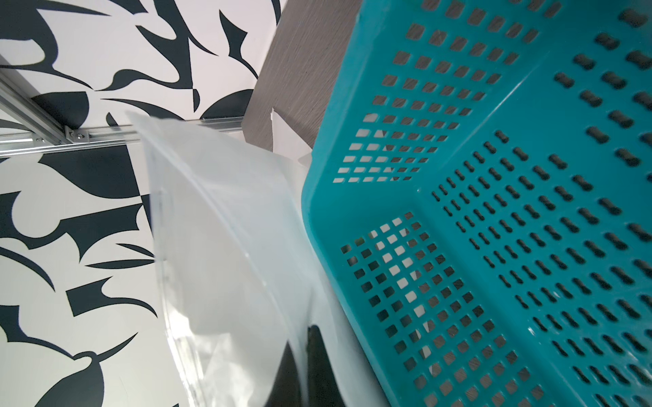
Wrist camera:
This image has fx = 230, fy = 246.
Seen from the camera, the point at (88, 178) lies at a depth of 54.1 cm.
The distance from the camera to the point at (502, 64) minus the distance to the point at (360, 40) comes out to 2.2 cm.
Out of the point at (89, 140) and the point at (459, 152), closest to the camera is the point at (459, 152).
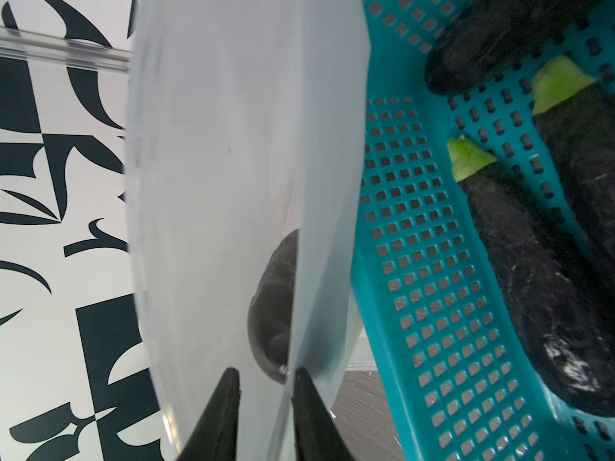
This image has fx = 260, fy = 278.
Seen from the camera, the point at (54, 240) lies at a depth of 43.2 cm.
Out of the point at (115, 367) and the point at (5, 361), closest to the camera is the point at (5, 361).
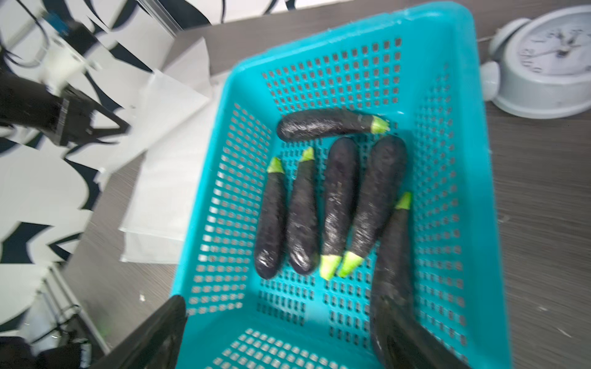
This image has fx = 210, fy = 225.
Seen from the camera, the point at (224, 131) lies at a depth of 27.1 cm.
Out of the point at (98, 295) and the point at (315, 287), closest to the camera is the point at (315, 287).
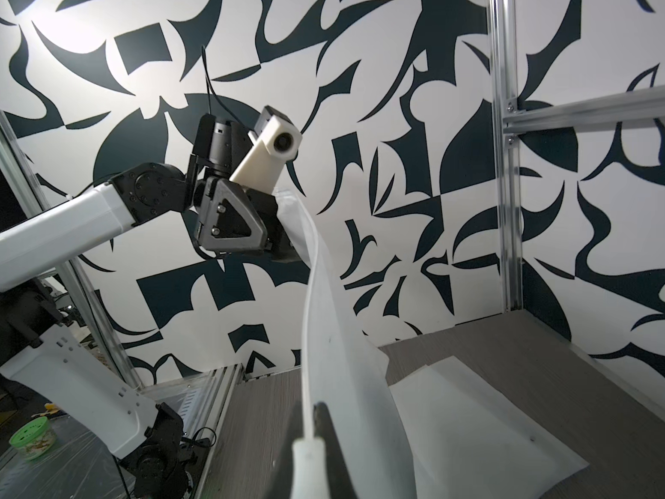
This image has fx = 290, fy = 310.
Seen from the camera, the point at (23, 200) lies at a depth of 58.4 cm.
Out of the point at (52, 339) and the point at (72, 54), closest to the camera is the point at (52, 339).
